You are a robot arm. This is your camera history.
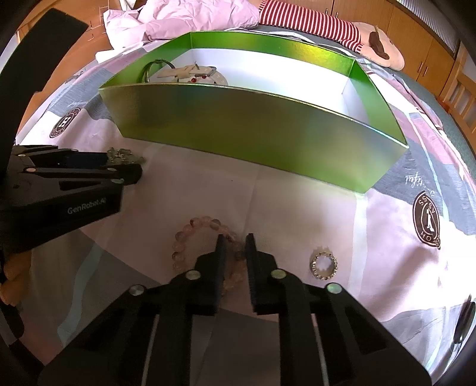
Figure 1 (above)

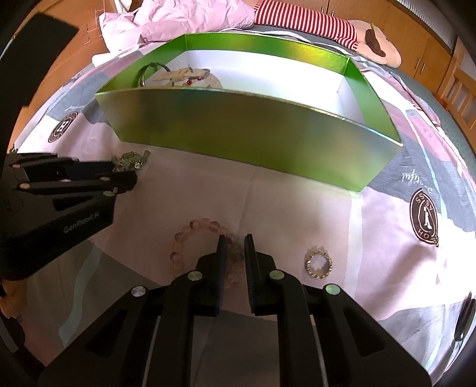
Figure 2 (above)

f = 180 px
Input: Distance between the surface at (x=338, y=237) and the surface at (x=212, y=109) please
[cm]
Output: 13.8 cm.
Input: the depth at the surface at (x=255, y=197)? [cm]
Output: 14.6 cm.
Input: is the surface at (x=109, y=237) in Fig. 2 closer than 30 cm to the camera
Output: Yes.
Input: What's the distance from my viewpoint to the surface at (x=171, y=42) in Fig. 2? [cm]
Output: 19.2 cm.
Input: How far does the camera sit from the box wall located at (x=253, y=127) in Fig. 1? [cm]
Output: 12.5 cm.
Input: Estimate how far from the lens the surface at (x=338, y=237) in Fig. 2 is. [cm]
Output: 13.0 cm.
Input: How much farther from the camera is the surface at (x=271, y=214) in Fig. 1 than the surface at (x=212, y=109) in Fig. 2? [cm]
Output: 2.0 cm.
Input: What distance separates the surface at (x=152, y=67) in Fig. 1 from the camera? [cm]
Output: 17.7 cm.
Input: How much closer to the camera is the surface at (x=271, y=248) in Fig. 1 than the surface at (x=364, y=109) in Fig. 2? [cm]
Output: 2.3 cm.
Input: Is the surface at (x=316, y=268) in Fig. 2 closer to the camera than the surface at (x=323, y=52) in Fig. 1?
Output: Yes.
